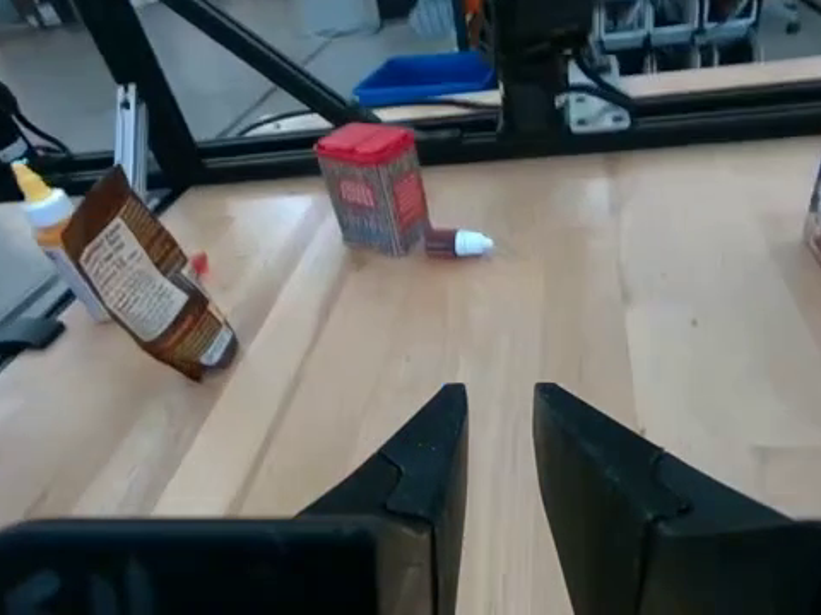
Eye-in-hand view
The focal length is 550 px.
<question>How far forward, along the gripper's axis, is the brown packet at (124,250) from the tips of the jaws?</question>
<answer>19.5 centimeters in the pointing direction.</answer>
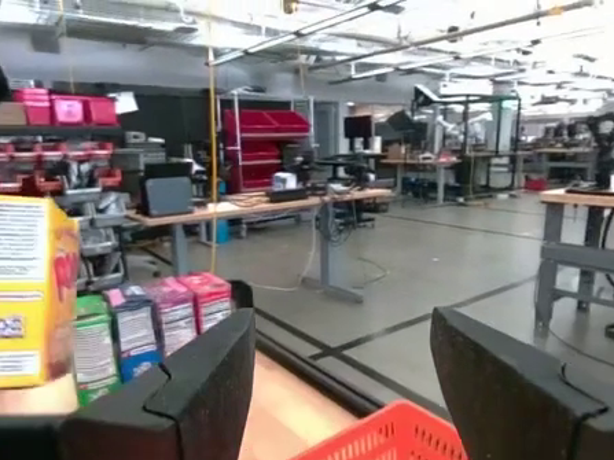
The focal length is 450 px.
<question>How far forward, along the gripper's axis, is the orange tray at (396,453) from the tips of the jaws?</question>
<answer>19.9 centimeters in the pointing direction.</answer>
